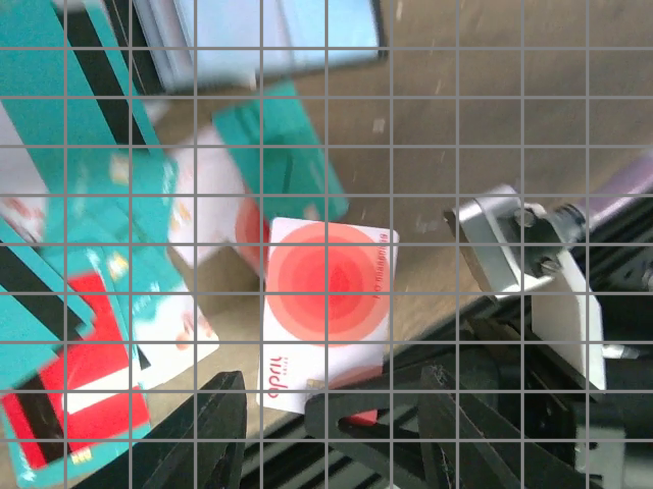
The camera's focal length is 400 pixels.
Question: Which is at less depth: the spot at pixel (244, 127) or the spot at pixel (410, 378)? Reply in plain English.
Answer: Between the spot at pixel (410, 378) and the spot at pixel (244, 127), the nearer to the camera turns out to be the spot at pixel (410, 378).

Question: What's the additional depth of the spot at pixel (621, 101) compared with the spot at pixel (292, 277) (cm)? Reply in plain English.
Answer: How much farther the spot at pixel (621, 101) is than the spot at pixel (292, 277) from the camera: 24.7 cm.

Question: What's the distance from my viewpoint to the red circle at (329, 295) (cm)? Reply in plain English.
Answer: The red circle at (329, 295) appears at a camera distance of 16.8 cm.

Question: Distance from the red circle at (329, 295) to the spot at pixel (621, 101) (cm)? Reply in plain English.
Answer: Going straight from the spot at pixel (621, 101) to the red circle at (329, 295) covers 42.5 cm.

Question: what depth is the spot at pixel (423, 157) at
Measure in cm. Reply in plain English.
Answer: From the lens, the spot at pixel (423, 157) is about 29.0 cm away.

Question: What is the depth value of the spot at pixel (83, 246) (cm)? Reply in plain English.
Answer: Looking through the camera, the spot at pixel (83, 246) is about 18.9 cm away.

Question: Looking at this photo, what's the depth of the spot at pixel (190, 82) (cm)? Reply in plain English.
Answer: The distance between the lens and the spot at pixel (190, 82) is 19.5 cm.

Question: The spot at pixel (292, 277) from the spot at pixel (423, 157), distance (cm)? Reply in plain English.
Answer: distance from the spot at pixel (292, 277) to the spot at pixel (423, 157) is roughly 17.0 cm

